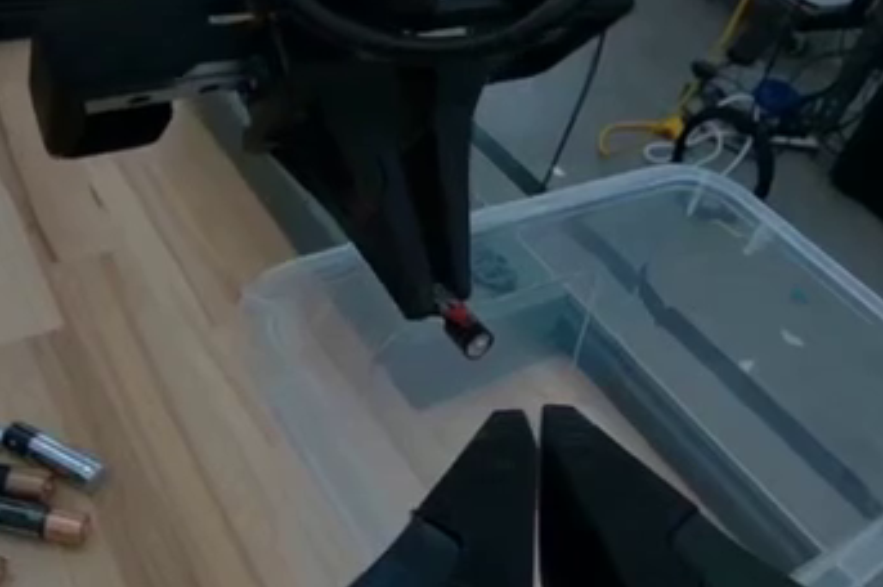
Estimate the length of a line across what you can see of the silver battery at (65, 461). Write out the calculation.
True size ≈ 5.1 cm
Opposite edges: (6, 431), (102, 480)
Size in the image = sqrt((102 - 6)^2 + (480 - 431)^2) = 108 px
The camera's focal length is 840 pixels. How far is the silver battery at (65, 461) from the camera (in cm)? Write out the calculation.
Depth = focal length * true size / size in the image = 840 * 5.1 / 108 = 39.7 cm
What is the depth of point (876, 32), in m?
2.426
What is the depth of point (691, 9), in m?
3.058
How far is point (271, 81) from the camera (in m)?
0.235
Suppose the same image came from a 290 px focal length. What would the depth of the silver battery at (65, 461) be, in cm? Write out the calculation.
Depth = focal length * true size / size in the image = 290 * 5.1 / 108 = 13.7 cm
